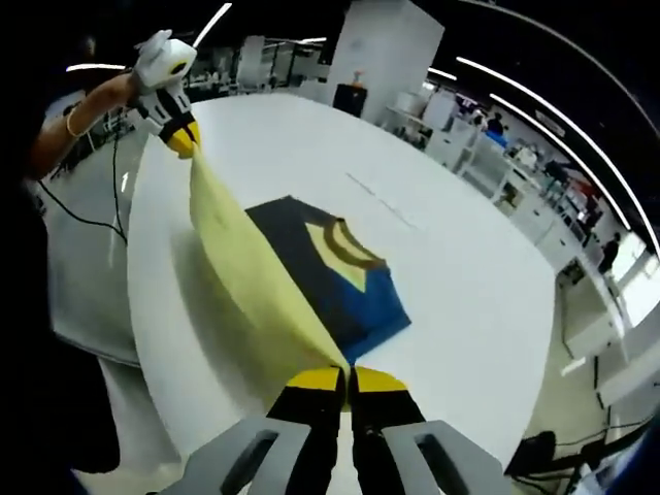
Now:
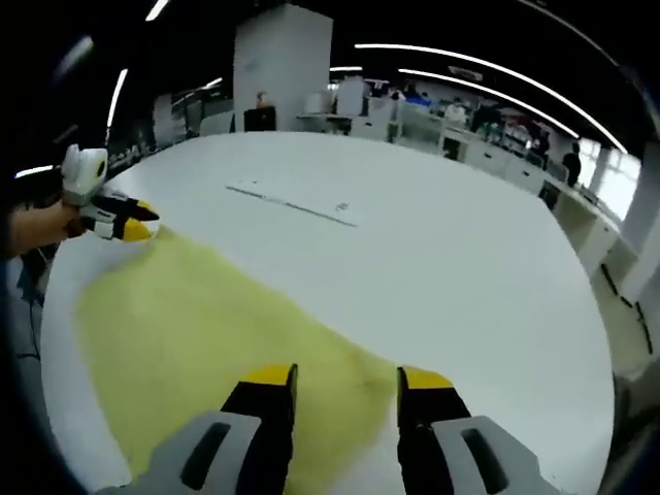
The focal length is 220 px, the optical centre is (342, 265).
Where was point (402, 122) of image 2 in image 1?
[476, 151]
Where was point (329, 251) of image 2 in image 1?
[413, 249]
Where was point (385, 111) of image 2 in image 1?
[464, 135]
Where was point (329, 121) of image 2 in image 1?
[413, 122]
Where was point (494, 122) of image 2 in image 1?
[559, 180]
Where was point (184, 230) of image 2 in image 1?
[321, 196]
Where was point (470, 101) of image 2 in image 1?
[545, 150]
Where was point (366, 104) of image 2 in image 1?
[451, 122]
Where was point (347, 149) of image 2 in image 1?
[429, 173]
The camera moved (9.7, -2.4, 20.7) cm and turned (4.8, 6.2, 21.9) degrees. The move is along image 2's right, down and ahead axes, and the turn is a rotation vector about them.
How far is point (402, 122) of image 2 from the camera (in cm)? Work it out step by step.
Match in image 1: (476, 151)
Lens distortion: too large to triangulate
Depth by eye ≈ 171.0 cm
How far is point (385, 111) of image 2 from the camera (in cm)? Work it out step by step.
Match in image 1: (464, 135)
Lens distortion: too large to triangulate
Depth by eye ≈ 177.9 cm
